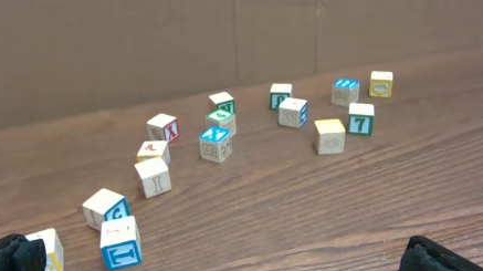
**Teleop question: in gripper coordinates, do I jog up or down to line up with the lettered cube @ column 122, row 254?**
down

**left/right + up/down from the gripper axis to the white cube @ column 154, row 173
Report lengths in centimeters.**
5.7 centimetres to the left / 13.9 centimetres down

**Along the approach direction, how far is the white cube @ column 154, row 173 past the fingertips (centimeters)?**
25.3 centimetres

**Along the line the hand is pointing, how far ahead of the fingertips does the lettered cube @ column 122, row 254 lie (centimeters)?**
15.6 centimetres

